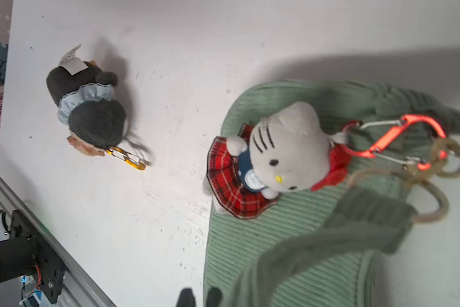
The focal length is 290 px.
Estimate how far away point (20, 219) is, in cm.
56.2
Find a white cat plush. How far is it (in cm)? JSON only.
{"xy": [288, 158], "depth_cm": 17.2}
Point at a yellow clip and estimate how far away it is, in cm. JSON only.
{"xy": [135, 163], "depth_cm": 34.7}
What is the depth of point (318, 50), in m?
0.228
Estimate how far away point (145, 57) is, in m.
0.353
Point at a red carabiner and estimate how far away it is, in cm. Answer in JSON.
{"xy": [409, 120], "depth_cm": 15.7}
